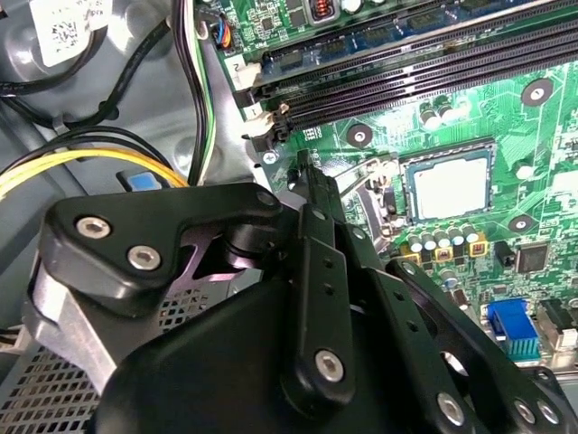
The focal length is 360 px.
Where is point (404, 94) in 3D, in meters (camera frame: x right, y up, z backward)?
(0.048, 0.050, -0.148)

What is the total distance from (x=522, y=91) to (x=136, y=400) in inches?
6.87

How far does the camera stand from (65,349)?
0.241 ft

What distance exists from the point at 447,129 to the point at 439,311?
0.09 m

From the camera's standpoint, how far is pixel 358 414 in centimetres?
6.5

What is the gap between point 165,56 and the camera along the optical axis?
0.16 metres

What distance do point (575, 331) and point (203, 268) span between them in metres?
0.23

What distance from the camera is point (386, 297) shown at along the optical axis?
92 millimetres

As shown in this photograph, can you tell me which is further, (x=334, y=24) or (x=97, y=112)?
(x=97, y=112)

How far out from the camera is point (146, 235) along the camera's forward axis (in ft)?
0.25

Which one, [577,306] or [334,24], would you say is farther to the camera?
[577,306]

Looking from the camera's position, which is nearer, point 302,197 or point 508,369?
point 508,369

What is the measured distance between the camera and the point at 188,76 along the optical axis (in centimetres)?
15.0

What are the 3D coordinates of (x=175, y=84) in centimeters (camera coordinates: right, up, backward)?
(-5.2, 6.0, -16.5)

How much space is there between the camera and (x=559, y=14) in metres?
0.13

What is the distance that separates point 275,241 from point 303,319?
40 mm

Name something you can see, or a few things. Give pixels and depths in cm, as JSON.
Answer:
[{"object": "green motherboard", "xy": [553, 136], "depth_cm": 16.1}]

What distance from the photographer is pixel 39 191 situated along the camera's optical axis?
17.8 cm
